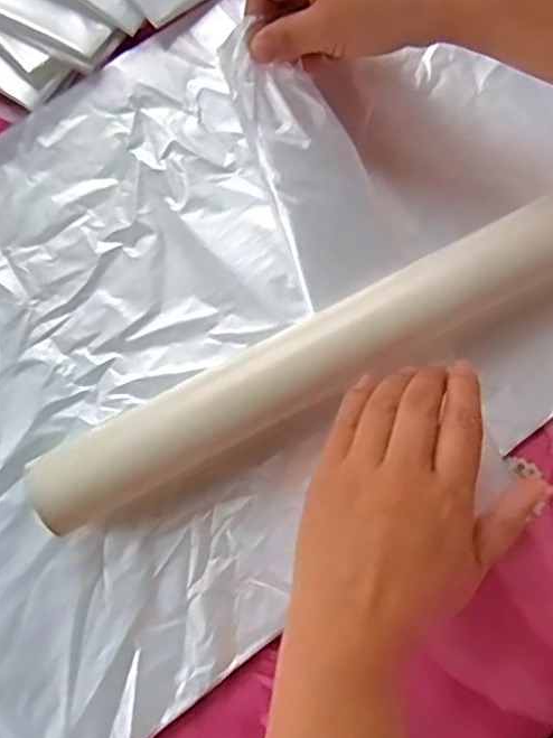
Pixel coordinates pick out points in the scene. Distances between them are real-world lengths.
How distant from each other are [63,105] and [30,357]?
0.15 m

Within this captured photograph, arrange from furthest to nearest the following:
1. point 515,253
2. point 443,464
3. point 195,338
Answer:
point 195,338
point 515,253
point 443,464

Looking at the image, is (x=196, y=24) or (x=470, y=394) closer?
(x=470, y=394)

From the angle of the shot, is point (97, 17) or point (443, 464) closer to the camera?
point (443, 464)

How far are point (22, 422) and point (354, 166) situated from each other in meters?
0.22

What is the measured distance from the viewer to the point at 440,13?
290mm

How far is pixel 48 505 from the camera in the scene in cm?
31.2

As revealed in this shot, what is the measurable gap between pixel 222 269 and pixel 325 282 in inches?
2.27

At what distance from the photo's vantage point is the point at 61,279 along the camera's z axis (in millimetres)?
368

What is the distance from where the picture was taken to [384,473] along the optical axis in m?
0.27

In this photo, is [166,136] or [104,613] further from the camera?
[166,136]

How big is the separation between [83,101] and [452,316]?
0.24 meters

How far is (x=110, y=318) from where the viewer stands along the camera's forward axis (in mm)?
365

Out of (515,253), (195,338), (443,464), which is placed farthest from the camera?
(195,338)

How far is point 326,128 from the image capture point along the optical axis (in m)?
0.36

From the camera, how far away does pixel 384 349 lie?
0.32 metres

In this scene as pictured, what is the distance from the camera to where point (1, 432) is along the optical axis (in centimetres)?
35.3

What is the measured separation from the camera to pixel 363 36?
0.31 meters

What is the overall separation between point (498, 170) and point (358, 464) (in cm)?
20.4

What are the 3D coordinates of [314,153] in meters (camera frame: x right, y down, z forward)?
(0.020, -0.116, 0.356)

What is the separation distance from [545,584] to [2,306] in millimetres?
318

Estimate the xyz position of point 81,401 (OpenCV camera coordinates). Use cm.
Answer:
(-10.3, 1.7, 35.6)

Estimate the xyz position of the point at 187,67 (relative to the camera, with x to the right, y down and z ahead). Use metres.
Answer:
(-0.052, -0.175, 0.383)
